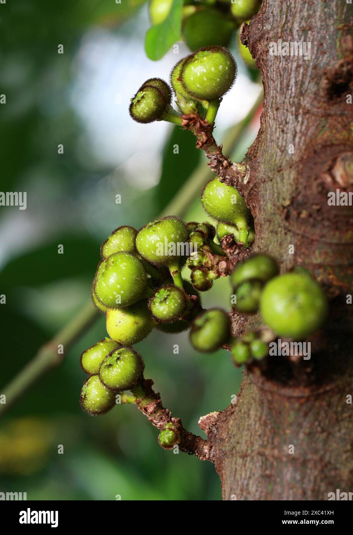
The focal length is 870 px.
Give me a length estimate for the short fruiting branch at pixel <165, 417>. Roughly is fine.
~0.05 meters
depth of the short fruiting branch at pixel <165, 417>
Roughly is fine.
~0.40 meters
